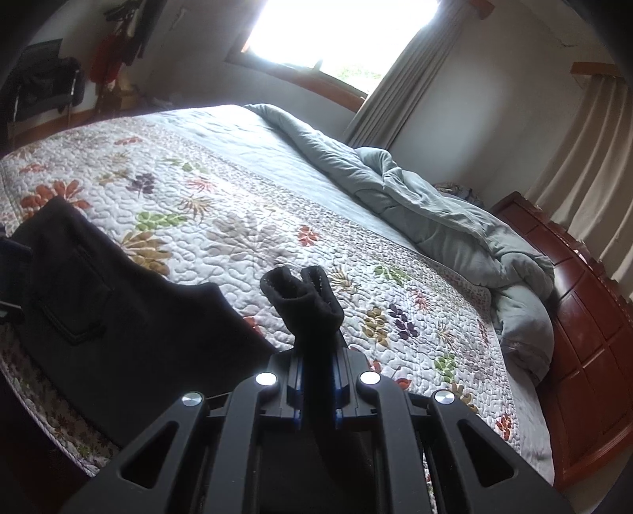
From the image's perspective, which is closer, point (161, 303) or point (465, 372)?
point (161, 303)

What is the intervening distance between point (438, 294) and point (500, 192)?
5.481 feet

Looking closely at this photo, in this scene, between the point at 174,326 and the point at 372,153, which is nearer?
the point at 174,326

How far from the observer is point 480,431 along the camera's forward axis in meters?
0.05

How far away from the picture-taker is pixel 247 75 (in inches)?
63.02

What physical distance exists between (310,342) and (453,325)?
60.2 centimetres

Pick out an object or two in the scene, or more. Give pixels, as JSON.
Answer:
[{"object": "stacked leg cuffs", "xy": [304, 292]}]

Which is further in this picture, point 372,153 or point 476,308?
point 372,153

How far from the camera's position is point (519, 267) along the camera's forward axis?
27.88 inches

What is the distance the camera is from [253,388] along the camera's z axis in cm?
7.3

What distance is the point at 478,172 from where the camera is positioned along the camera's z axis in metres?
1.77

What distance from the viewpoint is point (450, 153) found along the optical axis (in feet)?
5.65

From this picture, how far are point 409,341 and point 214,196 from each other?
0.51 metres

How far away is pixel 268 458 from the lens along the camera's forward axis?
190 mm

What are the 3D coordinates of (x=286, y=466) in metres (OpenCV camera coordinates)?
(-0.031, 0.203, 0.189)

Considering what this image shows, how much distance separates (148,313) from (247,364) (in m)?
0.13

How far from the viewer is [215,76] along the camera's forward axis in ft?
5.24

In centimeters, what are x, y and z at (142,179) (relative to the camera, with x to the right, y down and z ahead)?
(-37.7, -19.6, 40.1)
